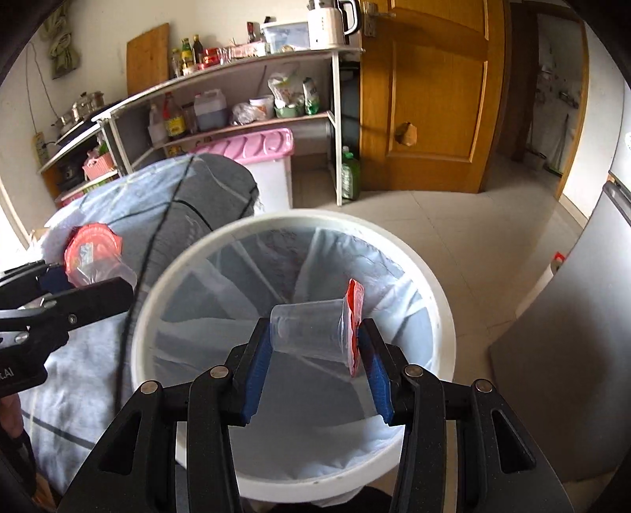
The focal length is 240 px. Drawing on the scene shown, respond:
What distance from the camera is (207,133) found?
1.037 metres

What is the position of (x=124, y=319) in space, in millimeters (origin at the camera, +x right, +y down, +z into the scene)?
(-166, 48, 161)

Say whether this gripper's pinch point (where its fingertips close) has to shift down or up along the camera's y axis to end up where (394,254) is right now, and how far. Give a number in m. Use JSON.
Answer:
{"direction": "up", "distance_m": 0.046}

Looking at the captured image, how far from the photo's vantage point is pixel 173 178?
0.347m

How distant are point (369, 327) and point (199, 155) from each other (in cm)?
46.7

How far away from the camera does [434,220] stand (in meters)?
1.043

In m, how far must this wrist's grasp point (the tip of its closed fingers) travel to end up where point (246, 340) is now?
0.176

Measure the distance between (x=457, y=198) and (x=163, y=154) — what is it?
1762 millimetres

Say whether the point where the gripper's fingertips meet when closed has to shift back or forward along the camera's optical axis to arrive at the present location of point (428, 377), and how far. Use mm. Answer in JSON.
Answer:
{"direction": "back", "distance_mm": 58}

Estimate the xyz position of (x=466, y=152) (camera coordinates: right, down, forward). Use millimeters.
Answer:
(827, -610, 1025)

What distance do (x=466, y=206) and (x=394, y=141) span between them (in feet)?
1.776

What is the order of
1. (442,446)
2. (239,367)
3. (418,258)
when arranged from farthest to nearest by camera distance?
(418,258)
(239,367)
(442,446)

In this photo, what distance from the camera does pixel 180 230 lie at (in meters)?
0.269

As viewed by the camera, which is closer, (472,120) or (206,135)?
(472,120)

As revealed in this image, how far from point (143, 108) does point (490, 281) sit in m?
1.935

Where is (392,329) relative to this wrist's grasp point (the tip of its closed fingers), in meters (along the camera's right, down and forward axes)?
(0.073, 0.024, 0.086)

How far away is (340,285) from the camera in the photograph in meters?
0.265

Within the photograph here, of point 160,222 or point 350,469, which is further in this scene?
point 160,222

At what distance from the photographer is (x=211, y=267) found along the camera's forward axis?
229mm

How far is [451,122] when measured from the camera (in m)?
0.913

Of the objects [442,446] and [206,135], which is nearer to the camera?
[442,446]

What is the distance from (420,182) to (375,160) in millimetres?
294

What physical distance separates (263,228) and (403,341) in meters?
0.175

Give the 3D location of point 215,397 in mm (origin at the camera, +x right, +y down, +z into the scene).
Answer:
(-31, 42, 64)

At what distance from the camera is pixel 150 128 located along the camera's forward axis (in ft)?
3.037

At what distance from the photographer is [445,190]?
1.200 metres

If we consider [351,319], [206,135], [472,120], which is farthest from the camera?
[206,135]
